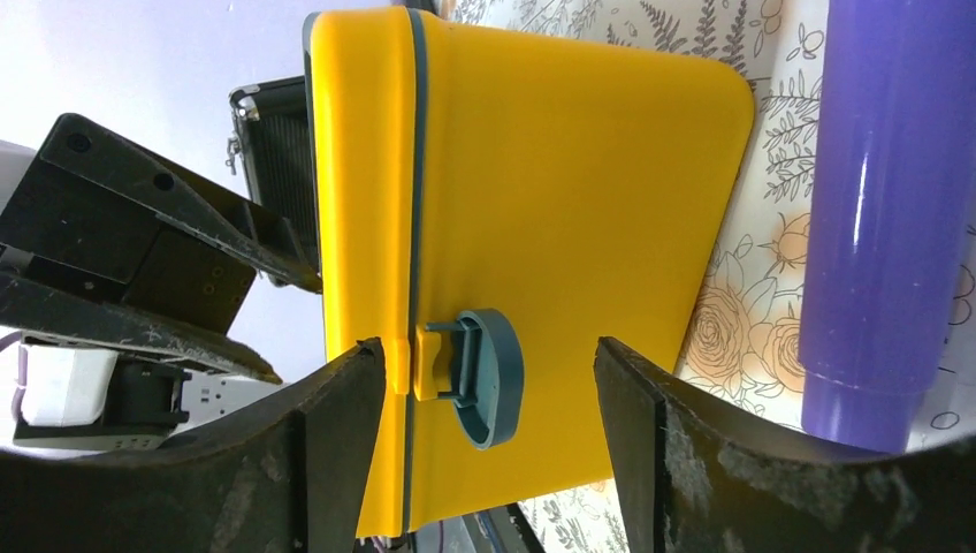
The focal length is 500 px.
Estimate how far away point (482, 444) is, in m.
0.161
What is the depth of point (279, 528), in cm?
7.5
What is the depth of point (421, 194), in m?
0.154
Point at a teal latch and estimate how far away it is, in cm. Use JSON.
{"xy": [486, 360], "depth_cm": 15.9}
